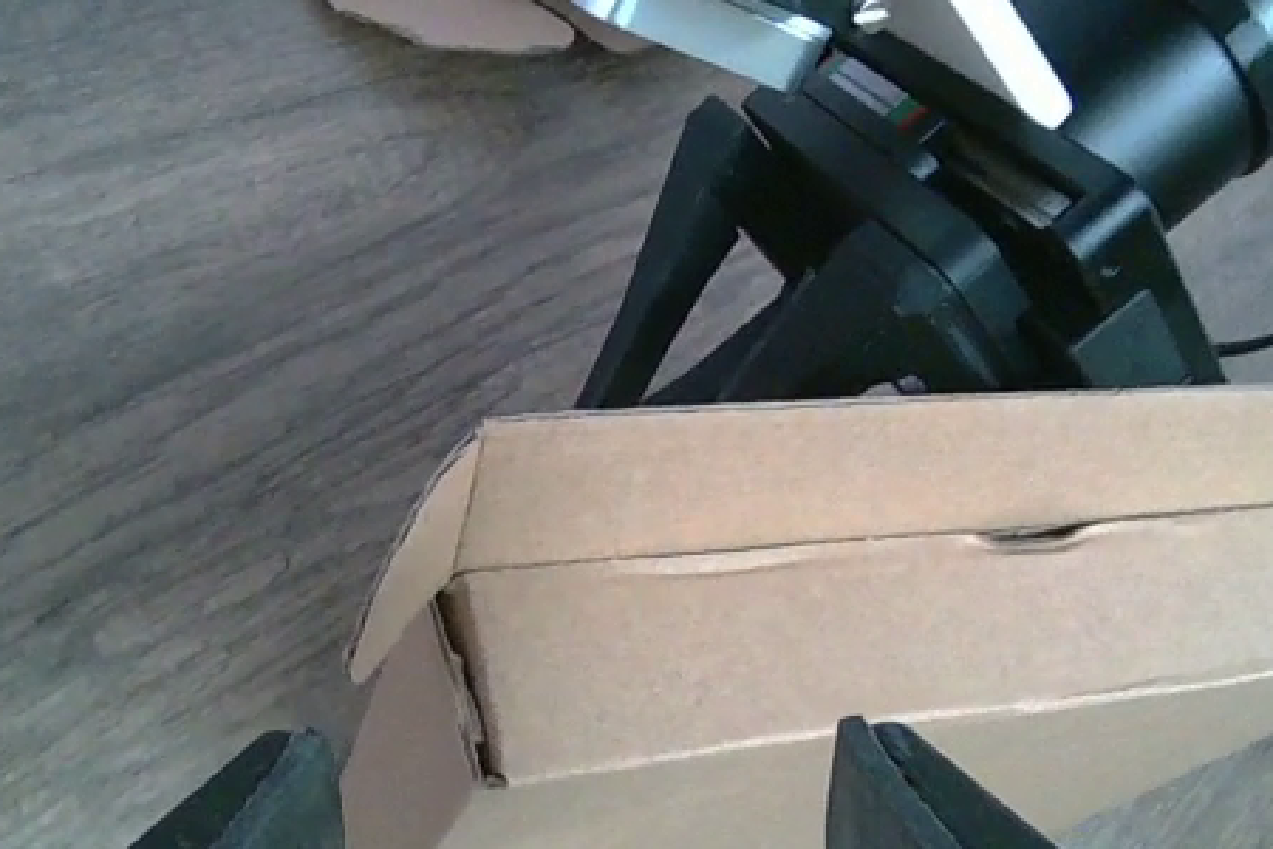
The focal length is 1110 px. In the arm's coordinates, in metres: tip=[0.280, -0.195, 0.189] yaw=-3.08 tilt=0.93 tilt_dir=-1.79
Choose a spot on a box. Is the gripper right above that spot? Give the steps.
Box: at (629, 621)
Going straight down, the gripper lands at: (425, 837)
Offset right in the picture ≈ 0.023 m
Offset up in the picture ≈ 0.028 m
Picture right, in the arm's axes = (cos(yaw), sin(yaw)) = (cos(-3.08), sin(-3.08)) = (-0.998, -0.062)
Picture up, in the arm's axes = (-sin(yaw), cos(yaw)) = (0.062, -0.998)
Move = offset right × picture right + offset up × picture up = 0.023 × (-0.998, -0.062) + 0.028 × (0.062, -0.998) = (-0.021, -0.029) m
Target = tip + move = (0.280, -0.195) + (-0.021, -0.029) = (0.259, -0.224) m
Length of the move = √((-0.021)² + (-0.029)²) = 0.036 m
Lined up (within 0.02 m)? 0.036 ≥ 0.02, so no
